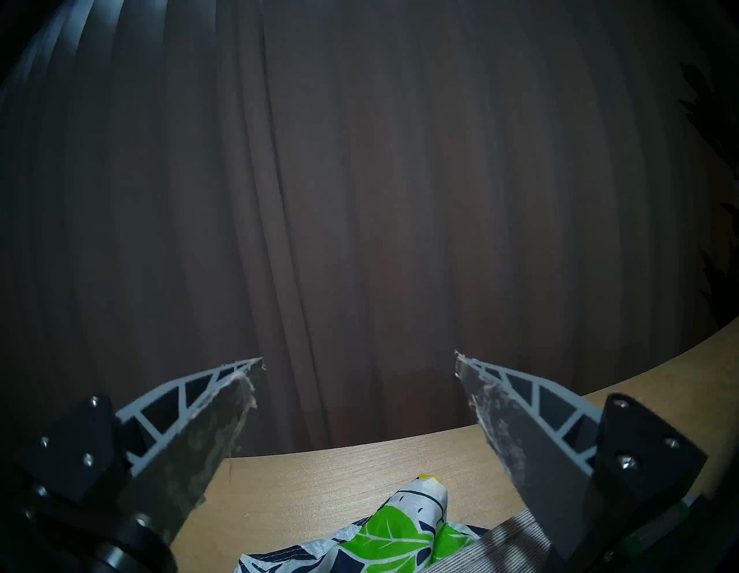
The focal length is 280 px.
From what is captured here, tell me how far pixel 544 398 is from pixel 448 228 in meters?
0.79

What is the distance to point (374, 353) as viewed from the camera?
855 millimetres

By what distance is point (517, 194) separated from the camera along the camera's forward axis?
0.77m

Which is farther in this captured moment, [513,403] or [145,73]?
[145,73]

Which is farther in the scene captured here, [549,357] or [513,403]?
[549,357]

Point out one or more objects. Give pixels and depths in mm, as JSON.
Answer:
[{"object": "leaf-print shorts", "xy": [400, 532], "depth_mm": 161}]

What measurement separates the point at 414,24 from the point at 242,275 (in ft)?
2.96

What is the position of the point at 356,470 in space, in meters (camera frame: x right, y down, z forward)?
(-0.008, 0.194, 0.277)

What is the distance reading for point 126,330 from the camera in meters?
0.79

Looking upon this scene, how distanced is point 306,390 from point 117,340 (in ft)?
2.11

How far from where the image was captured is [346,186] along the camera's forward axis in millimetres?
782

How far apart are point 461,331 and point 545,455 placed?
2.765ft

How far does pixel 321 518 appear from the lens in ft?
0.73

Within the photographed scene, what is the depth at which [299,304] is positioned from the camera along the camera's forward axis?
0.81m

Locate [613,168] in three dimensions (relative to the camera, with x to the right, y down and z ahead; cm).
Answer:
(81.0, -37.8, 76.4)

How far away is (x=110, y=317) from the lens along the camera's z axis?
0.79m

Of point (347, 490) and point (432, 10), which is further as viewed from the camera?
point (432, 10)

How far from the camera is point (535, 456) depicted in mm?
65
